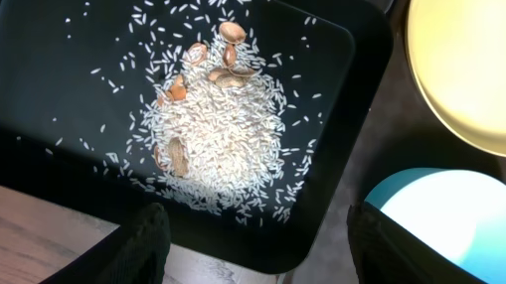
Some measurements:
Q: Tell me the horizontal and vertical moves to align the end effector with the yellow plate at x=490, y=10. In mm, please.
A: The alignment correction needed for the yellow plate in the end effector's frame is 177 mm to the right and 31 mm up.
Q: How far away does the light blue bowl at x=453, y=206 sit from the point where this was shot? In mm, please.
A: The light blue bowl sits 249 mm from the camera.
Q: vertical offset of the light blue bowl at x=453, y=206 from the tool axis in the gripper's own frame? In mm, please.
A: For the arm to point straight at the light blue bowl at x=453, y=206, its up/down shift in the gripper frame is 108 mm down.
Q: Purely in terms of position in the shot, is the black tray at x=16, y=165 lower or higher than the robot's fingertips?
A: The black tray at x=16, y=165 is higher in the shot.
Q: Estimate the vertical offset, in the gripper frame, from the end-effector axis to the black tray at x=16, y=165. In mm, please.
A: For the arm to point straight at the black tray at x=16, y=165, its up/down shift in gripper coordinates is 61 mm down.
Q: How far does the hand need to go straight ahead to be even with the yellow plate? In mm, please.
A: In the pointing direction, the distance still to close between the jaws and the yellow plate is 178 mm.
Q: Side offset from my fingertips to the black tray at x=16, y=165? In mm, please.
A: The TCP must translate sideways to align with the black tray, by 165 mm to the left.
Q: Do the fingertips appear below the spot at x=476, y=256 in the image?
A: No.
